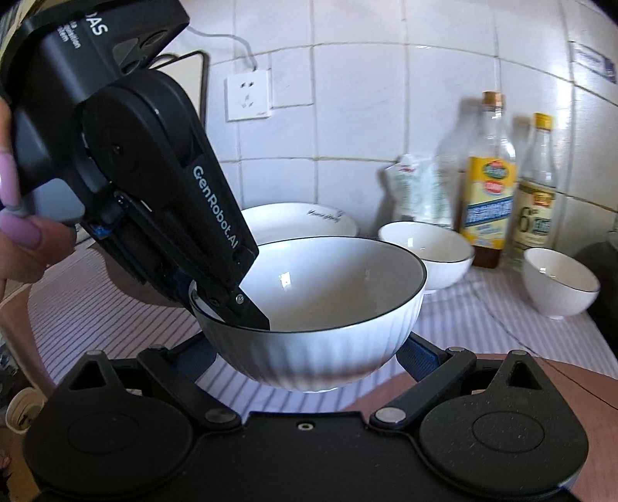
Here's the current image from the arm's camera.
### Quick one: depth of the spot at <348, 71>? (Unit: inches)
14.8 in.

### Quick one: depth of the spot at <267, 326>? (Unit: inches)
5.8 in.

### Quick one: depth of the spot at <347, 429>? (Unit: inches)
2.2 in.

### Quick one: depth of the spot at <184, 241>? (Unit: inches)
4.3 in.

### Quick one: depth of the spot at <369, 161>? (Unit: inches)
17.3 in.

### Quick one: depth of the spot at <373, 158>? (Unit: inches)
17.1 in.

